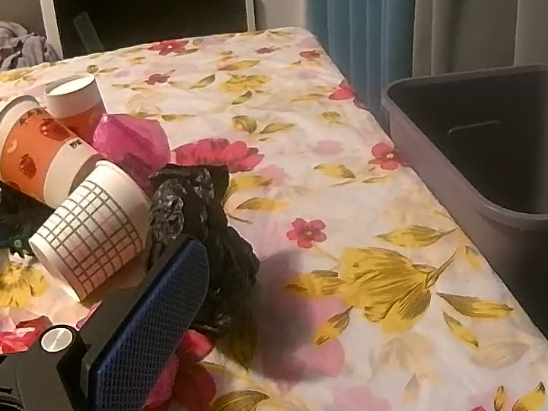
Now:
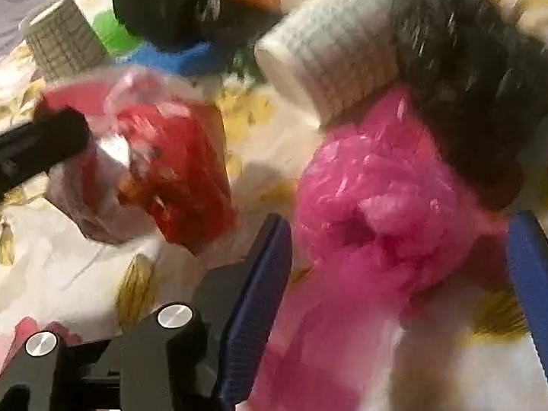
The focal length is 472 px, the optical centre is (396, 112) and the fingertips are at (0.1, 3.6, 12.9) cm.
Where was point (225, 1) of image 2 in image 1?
[5, 189]
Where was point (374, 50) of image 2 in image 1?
[111, 245]
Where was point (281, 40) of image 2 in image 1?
[44, 239]
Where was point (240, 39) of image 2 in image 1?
[17, 225]
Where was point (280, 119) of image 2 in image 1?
[53, 292]
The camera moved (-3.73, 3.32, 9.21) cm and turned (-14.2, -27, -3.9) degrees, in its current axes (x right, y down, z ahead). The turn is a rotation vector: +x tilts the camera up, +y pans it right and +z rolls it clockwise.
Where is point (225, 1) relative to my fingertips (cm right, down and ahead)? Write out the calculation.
Match in image 1: (5, 189)
Lens distortion: too large to triangulate
Depth ≈ 27.8 cm
Right of the camera ≈ -10.8 cm
Down from the camera ≈ -7.0 cm
Offset = (right, down, depth) - fingertips = (-10.8, -7.0, 27.8) - (0.1, 3.6, 12.9) = (-10.9, -10.6, 14.9) cm
Between the fingers? no
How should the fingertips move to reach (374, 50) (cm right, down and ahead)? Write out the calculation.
Match in image 1: (111, 245)
Lens distortion: too large to triangulate
Depth ≈ 21.3 cm
Right of the camera = (x - centre x) * depth / focal length = (374 - 396) * 21.3 / 472 = -1.0 cm
Down from the camera = (y - centre y) * depth / focal length = (50 - 112) * 21.3 / 472 = -2.8 cm
Offset = (right, down, depth) - fingertips = (-1.0, -2.8, 21.3) - (0.1, 3.6, 12.9) = (-1.1, -6.4, 8.4) cm
Between the fingers? no
